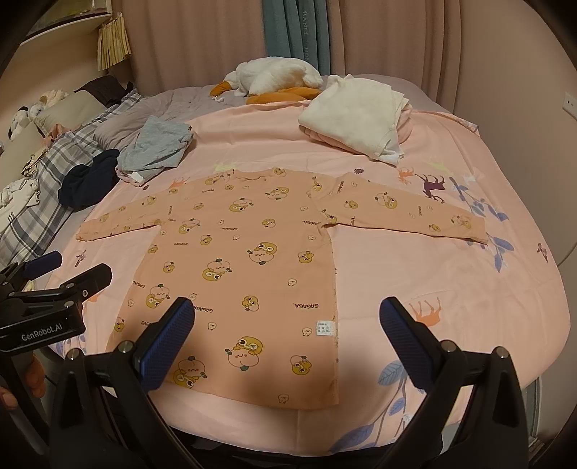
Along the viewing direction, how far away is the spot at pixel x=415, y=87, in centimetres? ~96.8cm
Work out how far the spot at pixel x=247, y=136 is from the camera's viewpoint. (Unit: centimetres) ~62.8cm
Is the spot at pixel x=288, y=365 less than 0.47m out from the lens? Yes
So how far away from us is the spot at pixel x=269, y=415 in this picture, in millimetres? ~197mm
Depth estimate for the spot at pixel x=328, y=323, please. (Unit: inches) ~10.6in
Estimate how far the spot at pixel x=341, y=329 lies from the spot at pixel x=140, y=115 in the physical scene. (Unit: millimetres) ~1165mm
